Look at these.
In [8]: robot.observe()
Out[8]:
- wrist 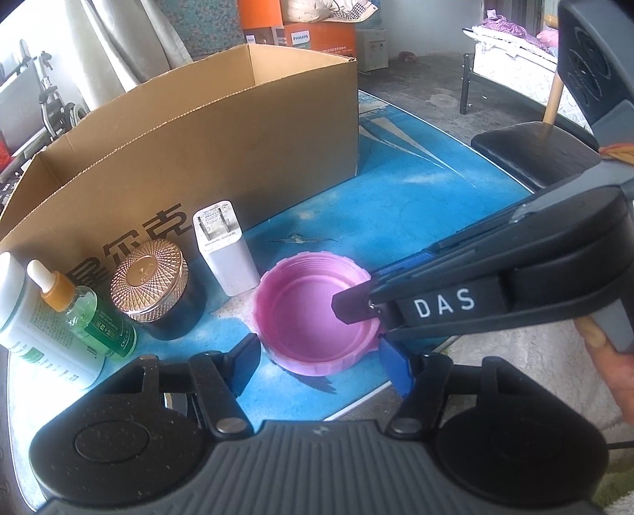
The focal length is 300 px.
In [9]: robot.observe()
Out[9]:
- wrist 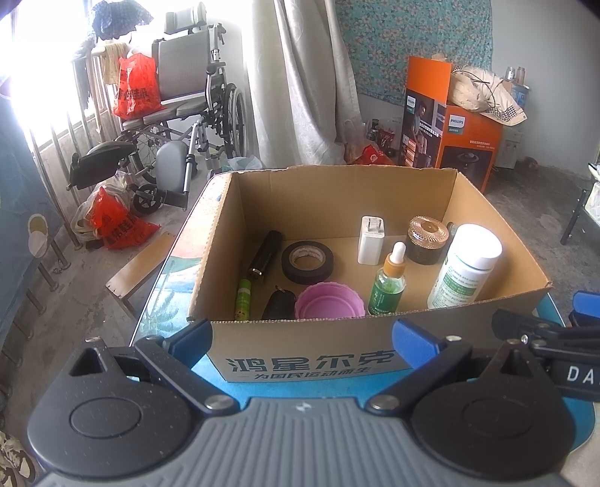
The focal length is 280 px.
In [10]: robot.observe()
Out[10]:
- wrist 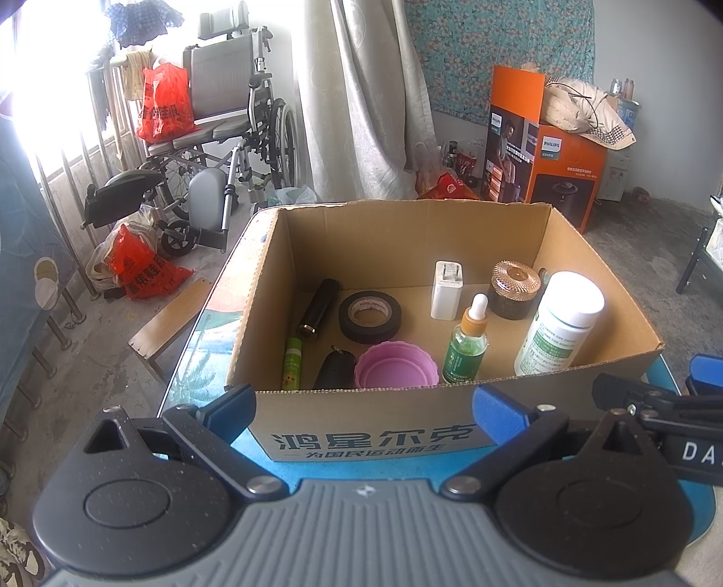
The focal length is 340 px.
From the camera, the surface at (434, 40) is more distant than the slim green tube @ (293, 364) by 104.9 cm.
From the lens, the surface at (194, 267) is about 125.8 cm away.
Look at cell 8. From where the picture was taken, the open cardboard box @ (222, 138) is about 16.8 cm away.
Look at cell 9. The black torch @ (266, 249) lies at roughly 35.6 cm from the camera.
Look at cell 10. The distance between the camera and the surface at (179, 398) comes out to 29.3 cm.
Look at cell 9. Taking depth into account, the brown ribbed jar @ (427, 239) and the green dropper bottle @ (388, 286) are 11.7 cm apart.
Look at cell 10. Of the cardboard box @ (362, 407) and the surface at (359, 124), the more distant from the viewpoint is the surface at (359, 124).
